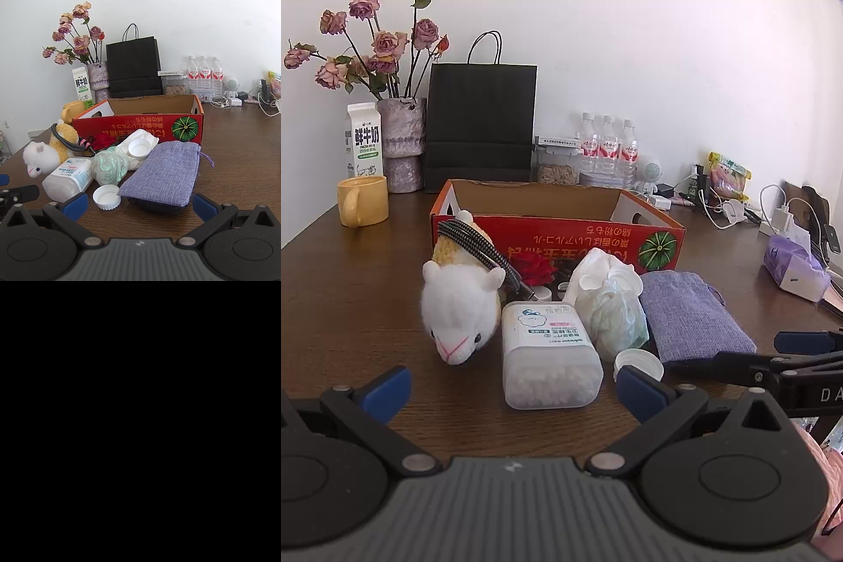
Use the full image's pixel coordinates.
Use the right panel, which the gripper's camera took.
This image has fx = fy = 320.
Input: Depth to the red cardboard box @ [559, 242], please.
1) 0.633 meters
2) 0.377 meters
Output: 2
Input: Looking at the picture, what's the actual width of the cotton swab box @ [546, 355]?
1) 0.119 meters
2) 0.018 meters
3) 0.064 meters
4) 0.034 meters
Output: 3
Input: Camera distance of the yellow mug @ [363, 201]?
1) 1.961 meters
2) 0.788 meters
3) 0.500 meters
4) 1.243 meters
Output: 3
